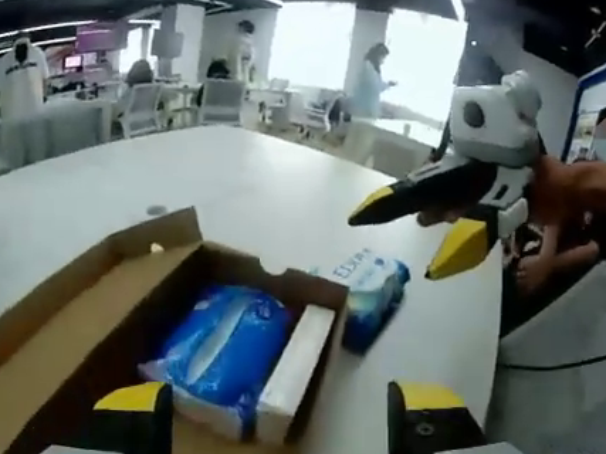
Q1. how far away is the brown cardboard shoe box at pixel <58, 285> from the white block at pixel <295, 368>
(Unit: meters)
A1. 0.267 m.

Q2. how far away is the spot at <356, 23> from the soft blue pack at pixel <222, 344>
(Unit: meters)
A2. 5.292 m.

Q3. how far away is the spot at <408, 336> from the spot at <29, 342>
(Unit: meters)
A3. 0.433 m.

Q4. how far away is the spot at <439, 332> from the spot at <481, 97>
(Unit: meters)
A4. 0.298 m.

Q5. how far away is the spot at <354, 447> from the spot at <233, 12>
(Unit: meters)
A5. 6.818 m.

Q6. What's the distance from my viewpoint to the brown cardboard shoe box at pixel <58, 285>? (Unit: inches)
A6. 9.6 in.

